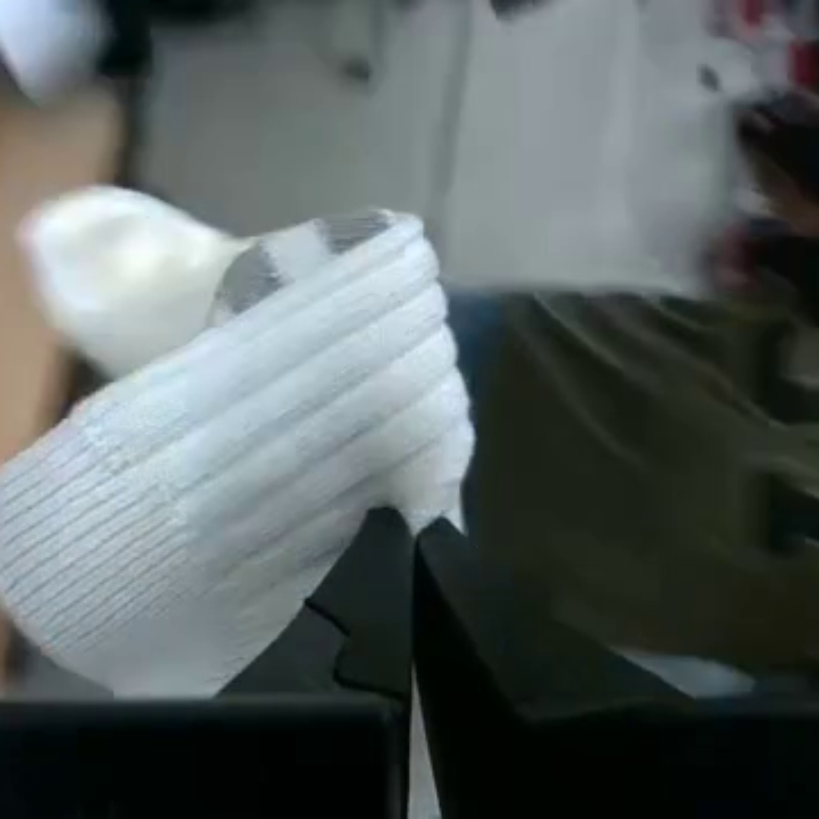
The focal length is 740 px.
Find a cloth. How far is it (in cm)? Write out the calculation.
Position in the image: (153, 535)
Opposite edges: (39, 647), (444, 299)
Span in the image = sqrt((444 - 39)^2 + (647 - 299)^2) = 534 px
Actual span: about 7.9 cm
Depth = focal length * actual span / span in the image = 740 * 7.9 / 534 = 10.9 cm
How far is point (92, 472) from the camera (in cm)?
10.5
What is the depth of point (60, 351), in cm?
43.1
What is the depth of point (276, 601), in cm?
11.4
